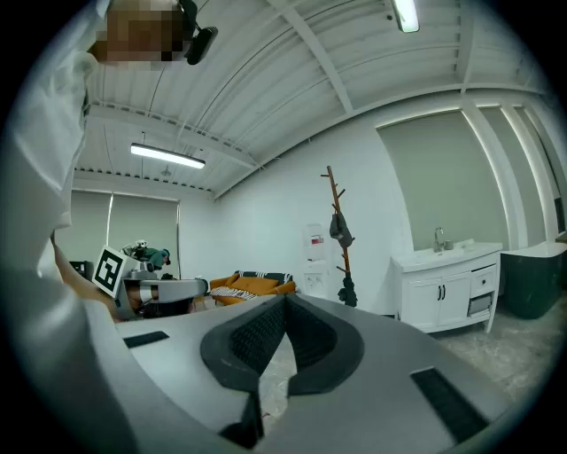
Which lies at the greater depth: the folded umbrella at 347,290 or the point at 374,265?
The point at 374,265
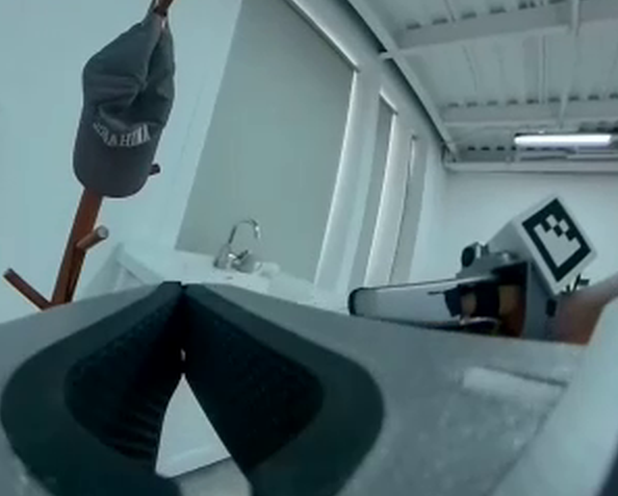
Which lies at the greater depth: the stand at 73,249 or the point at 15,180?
The point at 15,180
